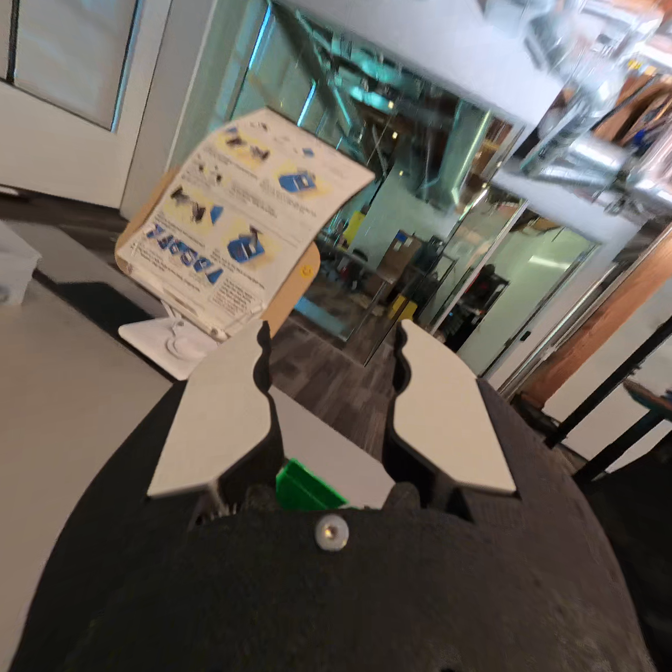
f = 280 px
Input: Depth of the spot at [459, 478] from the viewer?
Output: 6.3 cm.
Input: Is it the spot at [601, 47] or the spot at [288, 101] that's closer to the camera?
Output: The spot at [601, 47].
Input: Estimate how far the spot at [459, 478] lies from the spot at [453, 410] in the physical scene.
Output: 2.1 cm.
